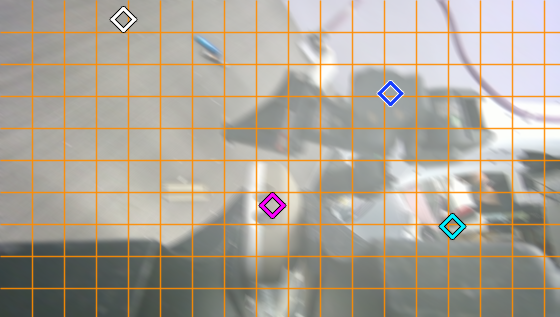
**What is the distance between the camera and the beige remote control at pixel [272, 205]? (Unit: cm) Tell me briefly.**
10 cm or so.

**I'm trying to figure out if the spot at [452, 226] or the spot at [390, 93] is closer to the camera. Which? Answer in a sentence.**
That would be the spot at [390, 93].

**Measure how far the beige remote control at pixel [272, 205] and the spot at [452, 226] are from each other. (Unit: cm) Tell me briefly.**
approx 112 cm

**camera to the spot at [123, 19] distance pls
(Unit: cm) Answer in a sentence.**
I'd say 37 cm.

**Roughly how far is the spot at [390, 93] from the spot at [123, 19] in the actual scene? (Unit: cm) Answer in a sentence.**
That's roughly 35 cm.

